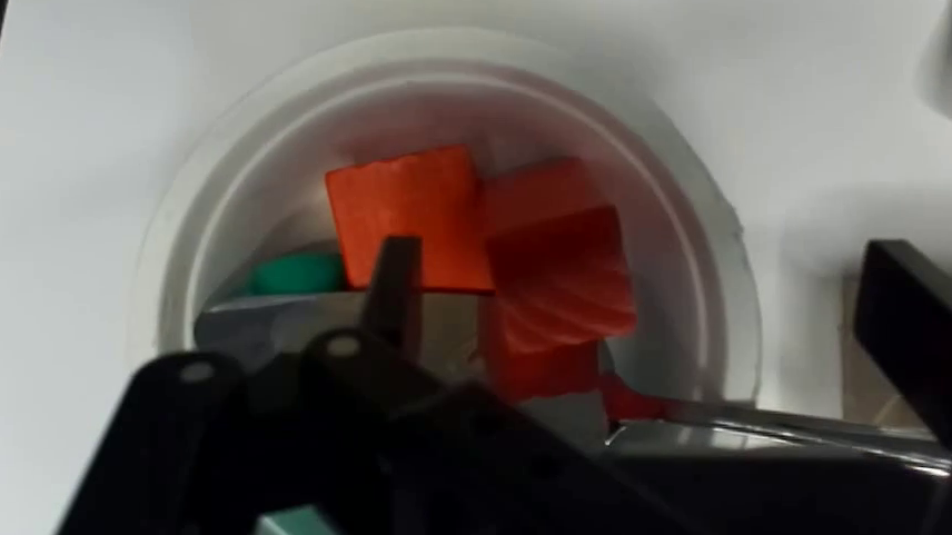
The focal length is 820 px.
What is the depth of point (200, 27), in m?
0.264
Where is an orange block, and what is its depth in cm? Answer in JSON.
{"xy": [399, 201], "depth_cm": 21.2}
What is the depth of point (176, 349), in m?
0.213
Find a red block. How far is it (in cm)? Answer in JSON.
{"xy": [558, 250], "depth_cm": 17.8}
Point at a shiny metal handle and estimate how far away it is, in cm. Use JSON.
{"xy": [801, 428], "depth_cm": 17.0}
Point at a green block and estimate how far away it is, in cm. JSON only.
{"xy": [297, 271], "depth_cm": 22.3}
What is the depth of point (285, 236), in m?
0.238
